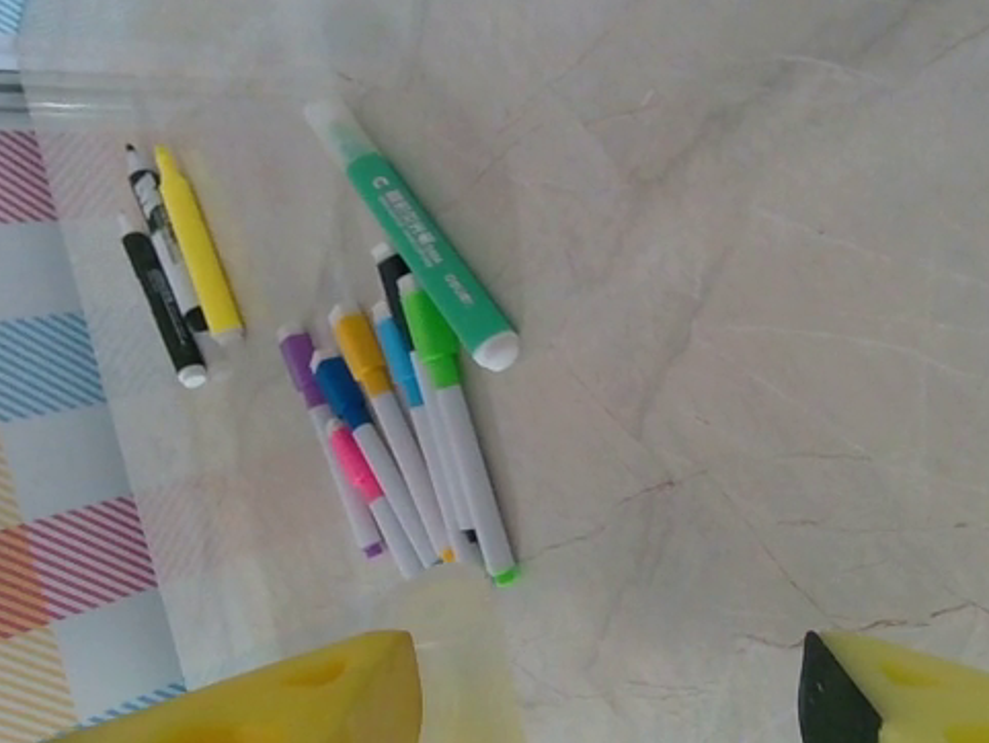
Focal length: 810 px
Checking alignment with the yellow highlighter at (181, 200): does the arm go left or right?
Easy: left.
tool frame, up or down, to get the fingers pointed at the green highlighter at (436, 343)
In the tool frame, the vertical direction toward the green highlighter at (436, 343) is down.
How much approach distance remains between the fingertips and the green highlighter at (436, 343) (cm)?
That'd be 18.7 cm.
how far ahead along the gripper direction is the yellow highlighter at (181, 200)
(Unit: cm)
Close to 36.1 cm.
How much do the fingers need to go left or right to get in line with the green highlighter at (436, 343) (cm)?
5.9 cm to the left or so.
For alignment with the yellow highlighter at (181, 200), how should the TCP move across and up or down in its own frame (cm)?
Move 22.9 cm to the left and 3.8 cm down.
